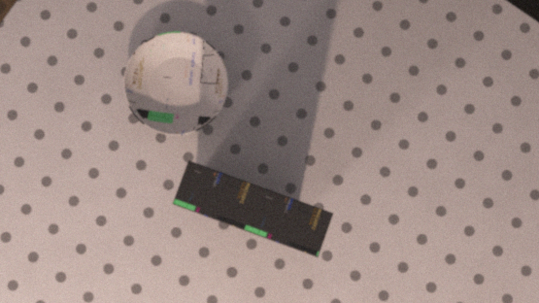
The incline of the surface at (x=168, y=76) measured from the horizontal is 0 deg.
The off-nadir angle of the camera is 5 deg.
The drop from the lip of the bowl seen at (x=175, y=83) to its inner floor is 1 inch.
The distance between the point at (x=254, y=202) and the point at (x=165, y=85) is 10 inches.
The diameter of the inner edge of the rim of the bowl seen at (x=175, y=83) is 4 inches.
